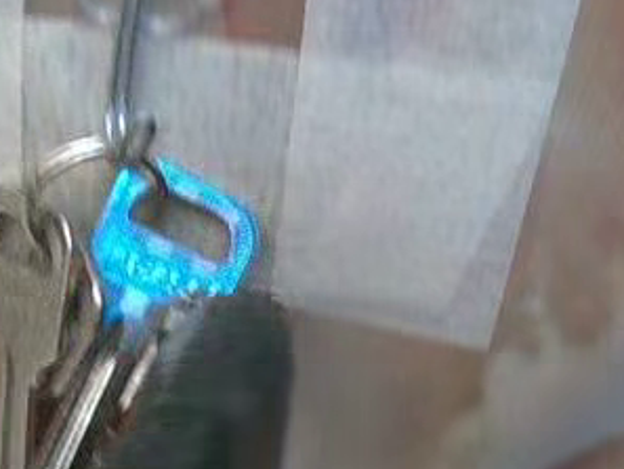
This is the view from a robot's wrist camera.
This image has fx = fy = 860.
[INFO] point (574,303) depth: 12.8 centimeters
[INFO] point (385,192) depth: 11.9 centimeters
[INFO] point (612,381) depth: 13.5 centimeters
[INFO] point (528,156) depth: 11.8 centimeters
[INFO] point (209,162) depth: 11.7 centimeters
